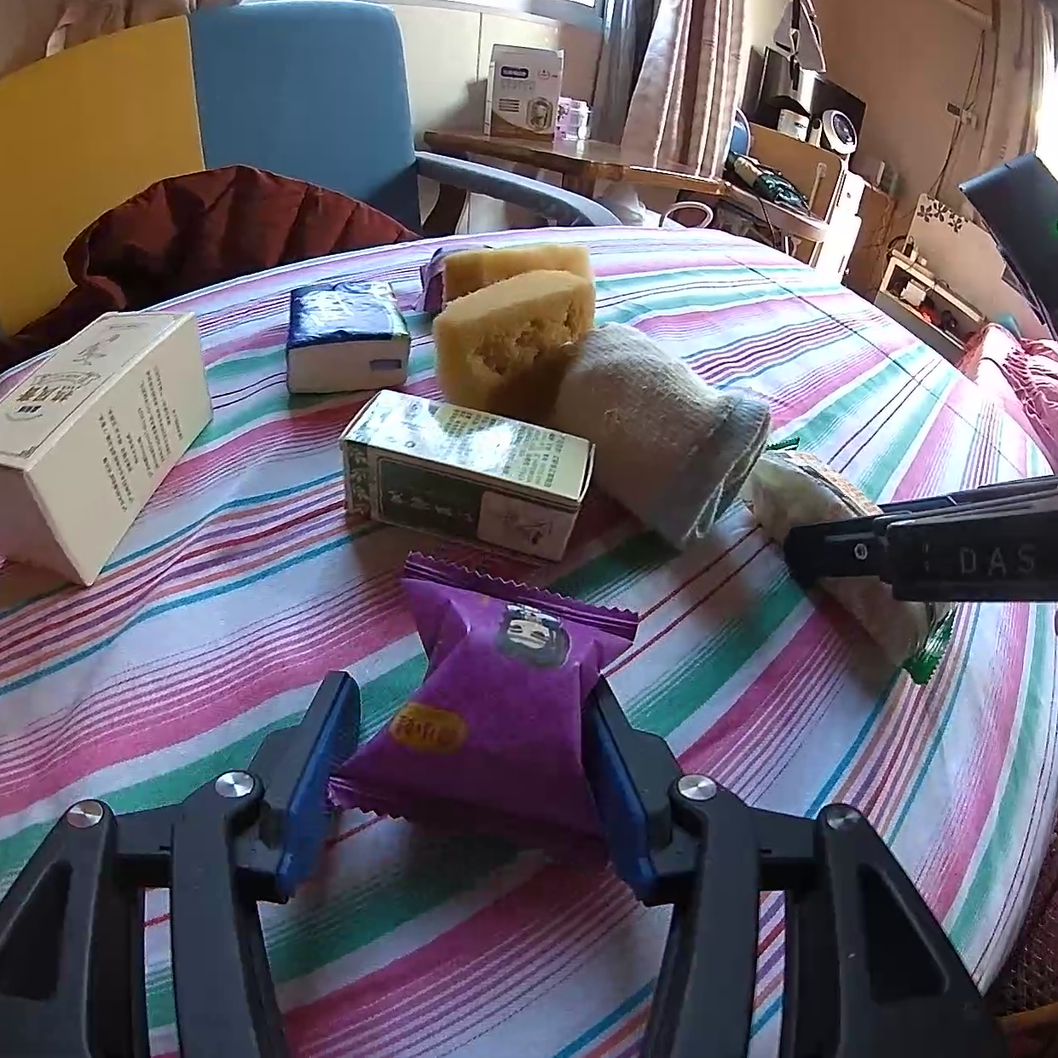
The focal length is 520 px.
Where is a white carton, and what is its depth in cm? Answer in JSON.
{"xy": [84, 436], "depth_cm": 12.2}
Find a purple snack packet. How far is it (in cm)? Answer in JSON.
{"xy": [502, 701], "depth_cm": 9.3}
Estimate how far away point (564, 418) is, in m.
0.173
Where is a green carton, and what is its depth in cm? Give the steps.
Position in the image: (468, 479)
Edges: (341, 445), (582, 501)
Apparent span = √((582 - 341)² + (501 - 445)²) = 247 px
Actual span ≈ 7.1 cm
Distance from the camera = focal length × actual span / apparent span = 520 × 7.1 / 247 = 14.9 cm
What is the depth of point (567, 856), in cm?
9.1
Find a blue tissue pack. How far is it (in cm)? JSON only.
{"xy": [344, 338], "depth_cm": 20.0}
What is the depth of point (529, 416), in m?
0.185
